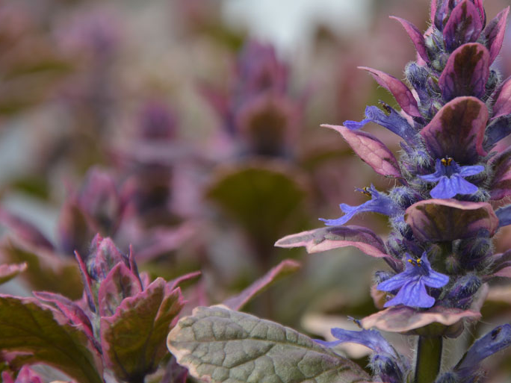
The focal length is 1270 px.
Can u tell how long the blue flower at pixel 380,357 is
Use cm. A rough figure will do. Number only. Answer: 2
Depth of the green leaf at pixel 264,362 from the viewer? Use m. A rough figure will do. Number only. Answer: 0.25
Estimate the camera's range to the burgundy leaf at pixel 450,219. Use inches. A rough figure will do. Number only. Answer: 10
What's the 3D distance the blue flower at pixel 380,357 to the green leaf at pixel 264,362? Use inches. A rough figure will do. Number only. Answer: 1
